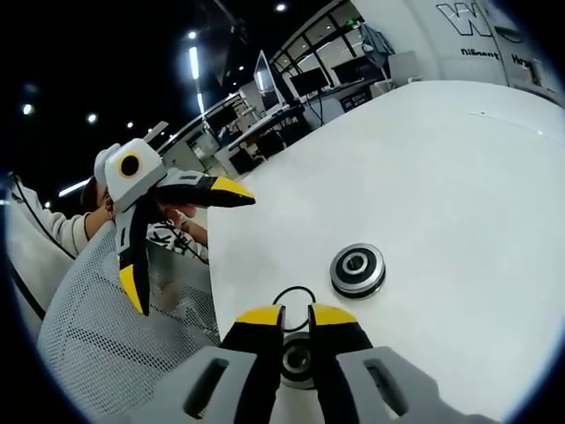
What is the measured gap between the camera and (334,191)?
9.87 inches

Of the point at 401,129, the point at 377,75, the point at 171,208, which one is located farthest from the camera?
the point at 377,75

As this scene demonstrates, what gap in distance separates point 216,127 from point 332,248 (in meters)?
3.830

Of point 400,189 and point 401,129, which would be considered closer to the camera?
point 400,189

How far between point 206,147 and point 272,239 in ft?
16.984

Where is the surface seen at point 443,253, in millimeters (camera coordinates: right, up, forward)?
(118, -28, 109)

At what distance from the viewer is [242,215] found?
0.343 m

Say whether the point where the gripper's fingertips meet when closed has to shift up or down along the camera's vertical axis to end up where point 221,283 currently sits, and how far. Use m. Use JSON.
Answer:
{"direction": "down", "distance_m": 0.024}

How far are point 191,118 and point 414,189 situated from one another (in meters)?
5.496

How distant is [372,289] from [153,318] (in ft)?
0.778

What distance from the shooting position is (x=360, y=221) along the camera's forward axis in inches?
7.25

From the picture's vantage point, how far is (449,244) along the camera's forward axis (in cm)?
10.9

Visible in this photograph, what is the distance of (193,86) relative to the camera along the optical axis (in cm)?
309.9

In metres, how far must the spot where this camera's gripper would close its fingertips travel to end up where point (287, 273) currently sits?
0.058

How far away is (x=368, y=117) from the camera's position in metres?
0.446

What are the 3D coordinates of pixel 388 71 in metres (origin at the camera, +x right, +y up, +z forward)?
(1.206, 1.810, 1.549)

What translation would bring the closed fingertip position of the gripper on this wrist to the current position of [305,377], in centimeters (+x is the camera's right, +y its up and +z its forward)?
(0.4, -3.3, -4.5)

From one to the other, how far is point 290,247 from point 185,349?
184 millimetres

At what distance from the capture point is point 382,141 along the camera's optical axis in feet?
0.956

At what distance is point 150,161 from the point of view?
16.0cm

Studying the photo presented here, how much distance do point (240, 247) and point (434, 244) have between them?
23.9 centimetres

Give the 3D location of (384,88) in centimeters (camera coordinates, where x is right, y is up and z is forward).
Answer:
(108.9, 150.5, 161.3)

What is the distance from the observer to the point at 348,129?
0.433 metres

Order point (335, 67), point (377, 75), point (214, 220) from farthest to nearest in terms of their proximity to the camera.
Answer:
point (335, 67), point (377, 75), point (214, 220)

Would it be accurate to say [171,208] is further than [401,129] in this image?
No

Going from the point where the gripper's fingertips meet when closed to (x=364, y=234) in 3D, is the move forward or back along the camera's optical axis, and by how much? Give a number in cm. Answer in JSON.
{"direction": "forward", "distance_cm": 4.4}

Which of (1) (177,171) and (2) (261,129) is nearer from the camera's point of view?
(1) (177,171)
